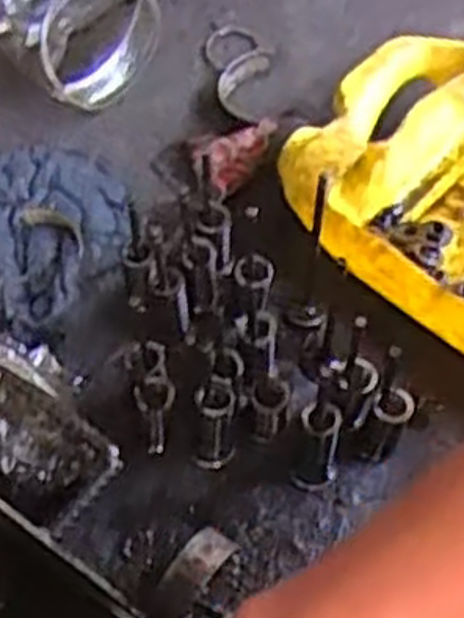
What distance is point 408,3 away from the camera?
824mm

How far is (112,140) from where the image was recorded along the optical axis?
750 millimetres

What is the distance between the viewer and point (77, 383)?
2.126ft

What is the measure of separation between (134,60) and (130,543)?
364mm

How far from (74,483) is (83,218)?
0.197 metres

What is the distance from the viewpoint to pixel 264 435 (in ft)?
2.065

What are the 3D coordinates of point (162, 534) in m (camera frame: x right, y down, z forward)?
(-0.042, 0.135, 0.601)

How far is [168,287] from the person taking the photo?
24.84 inches

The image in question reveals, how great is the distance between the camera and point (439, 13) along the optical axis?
0.819 metres

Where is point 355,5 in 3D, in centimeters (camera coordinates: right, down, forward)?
(9.4, -23.0, 82.0)

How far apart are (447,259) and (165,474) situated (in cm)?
24.0

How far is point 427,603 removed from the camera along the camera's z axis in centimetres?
30.8

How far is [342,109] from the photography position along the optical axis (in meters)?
0.693

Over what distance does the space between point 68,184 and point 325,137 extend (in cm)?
18.4

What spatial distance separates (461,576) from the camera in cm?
30.3

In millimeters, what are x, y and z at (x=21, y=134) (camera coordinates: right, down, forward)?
(-153, -125, 751)
